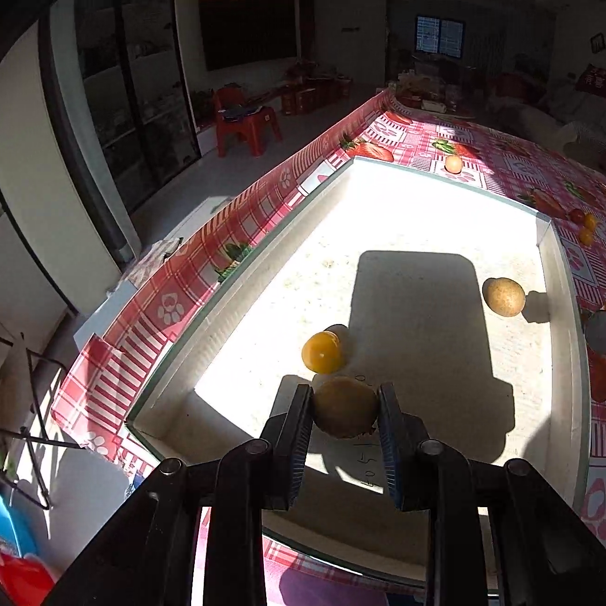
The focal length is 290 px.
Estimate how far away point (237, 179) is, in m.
1.467
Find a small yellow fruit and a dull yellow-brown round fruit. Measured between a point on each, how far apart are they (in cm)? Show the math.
Small yellow fruit: at (322, 356), depth: about 13.8 cm
Dull yellow-brown round fruit: at (504, 295), depth: about 16.1 cm
Offset in the image plane: about 11.5 cm
Depth offset = 16.1 - 13.8 = 2.3 cm
Total distance = sqrt(offset in the image plane^2 + depth offset^2) = sqrt(11.5^2 + 2.3^2) = 11.7 cm
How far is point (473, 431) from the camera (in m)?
0.131
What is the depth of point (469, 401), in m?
0.141
